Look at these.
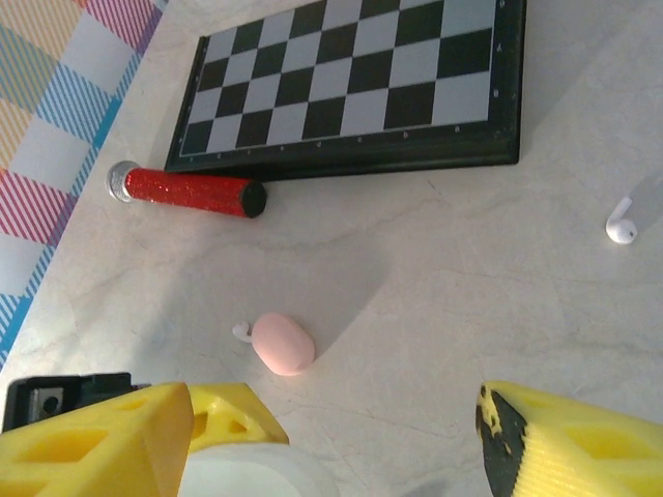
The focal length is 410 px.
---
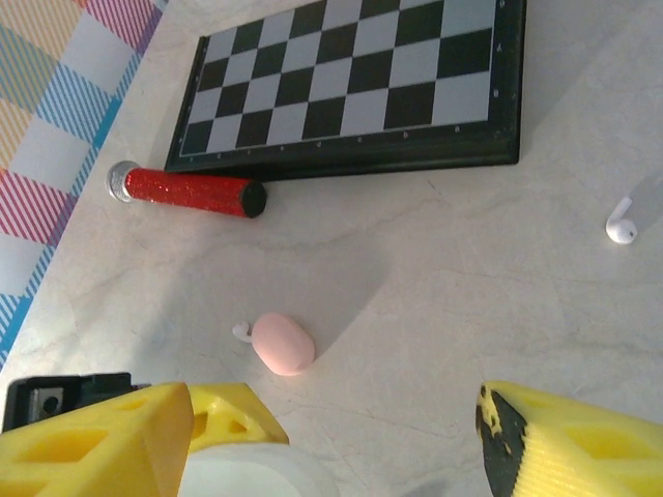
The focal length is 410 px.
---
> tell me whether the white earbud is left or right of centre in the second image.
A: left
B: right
B: right
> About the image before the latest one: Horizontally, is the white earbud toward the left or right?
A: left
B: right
B: right
